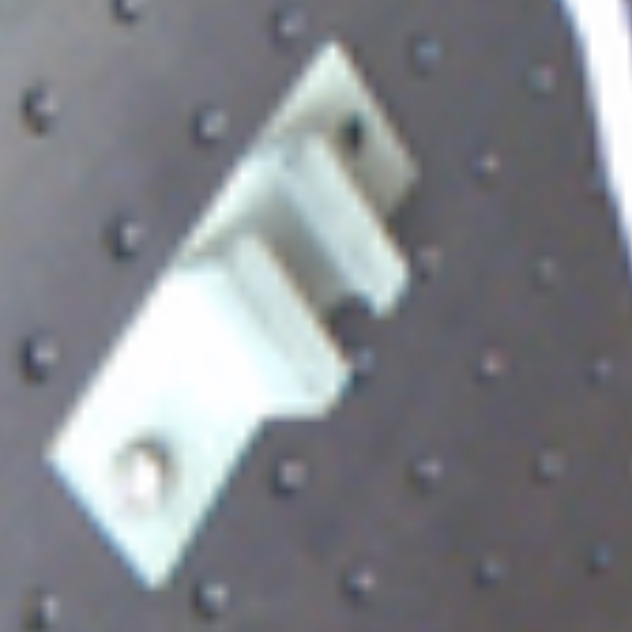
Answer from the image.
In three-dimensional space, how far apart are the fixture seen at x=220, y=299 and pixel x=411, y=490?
2.6 inches

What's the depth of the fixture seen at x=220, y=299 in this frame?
8.5 inches

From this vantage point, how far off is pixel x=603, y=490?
11.3 inches

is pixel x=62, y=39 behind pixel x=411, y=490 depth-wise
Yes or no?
no

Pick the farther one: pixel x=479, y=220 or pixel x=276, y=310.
pixel x=479, y=220

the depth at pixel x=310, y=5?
9.9 inches

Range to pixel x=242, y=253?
8.2 inches

